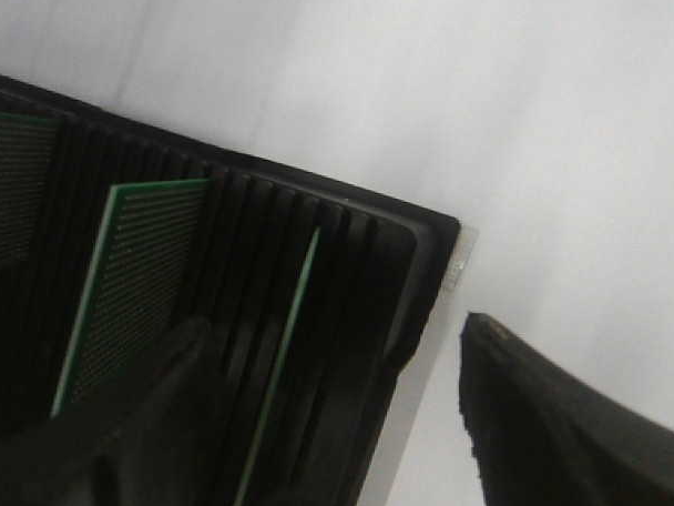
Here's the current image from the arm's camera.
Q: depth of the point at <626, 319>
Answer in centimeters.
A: about 19.0 cm
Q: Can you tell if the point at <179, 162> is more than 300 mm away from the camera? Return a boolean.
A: false
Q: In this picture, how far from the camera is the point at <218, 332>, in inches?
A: about 7.8 in
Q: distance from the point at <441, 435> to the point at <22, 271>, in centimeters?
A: about 17.9 cm
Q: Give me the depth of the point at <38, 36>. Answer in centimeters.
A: about 27.5 cm
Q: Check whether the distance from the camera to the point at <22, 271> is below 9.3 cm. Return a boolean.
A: false
